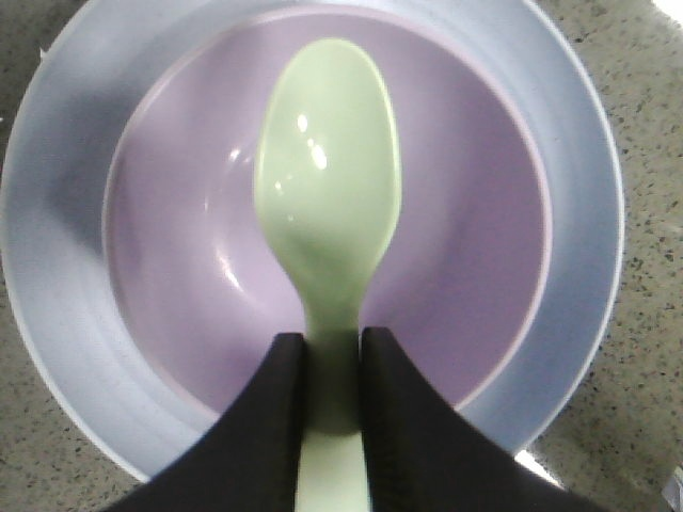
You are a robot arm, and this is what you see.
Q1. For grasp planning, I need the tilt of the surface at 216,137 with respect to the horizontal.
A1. 57°

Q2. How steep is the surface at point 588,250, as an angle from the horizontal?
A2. 31°

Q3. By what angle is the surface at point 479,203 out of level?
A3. 64°

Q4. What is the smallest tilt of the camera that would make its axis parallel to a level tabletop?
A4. 83°

